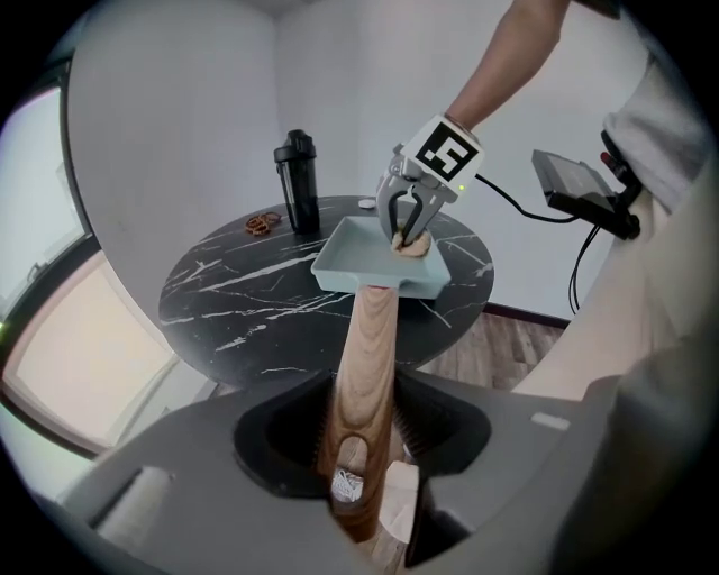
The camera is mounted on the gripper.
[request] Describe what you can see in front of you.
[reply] Your gripper is holding the wooden handle of a pale blue-green square pan over a round black table with white marbling. Another gripper, worn or held by a person, is reaching into the pan with a tan item. A dark bottle and a small brown coiled object are also on the table, with plain pale walls behind.
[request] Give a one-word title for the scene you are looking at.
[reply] Teamwork
[request] What's the camera's distance to the black bottle @ [298, 181]? Tell me briefly.
[reply] Looks like 309 mm.
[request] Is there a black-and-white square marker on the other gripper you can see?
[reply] Yes, there is a black-and-white square marker on it.
[request] Would the surface at [276, 200] be farther from the viewpoint than the surface at [282, 309]? (yes/no)
[reply] yes
